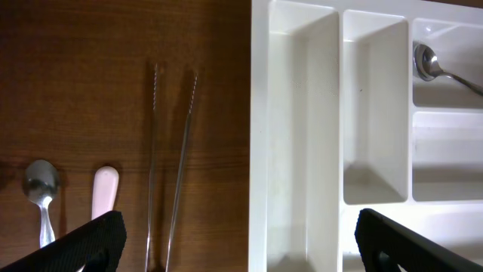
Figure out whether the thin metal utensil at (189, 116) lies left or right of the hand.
Left
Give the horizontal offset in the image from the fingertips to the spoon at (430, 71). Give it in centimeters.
Right: 23.1 centimeters
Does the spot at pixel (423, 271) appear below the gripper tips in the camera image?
Yes
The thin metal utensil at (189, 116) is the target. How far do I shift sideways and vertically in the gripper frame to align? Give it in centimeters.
Left: 5.6 centimeters, down: 2.3 centimeters
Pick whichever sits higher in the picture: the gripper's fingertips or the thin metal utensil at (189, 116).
The thin metal utensil at (189, 116)
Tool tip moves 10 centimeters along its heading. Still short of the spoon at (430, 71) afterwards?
Yes
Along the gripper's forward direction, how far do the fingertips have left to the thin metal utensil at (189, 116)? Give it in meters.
0.173 meters
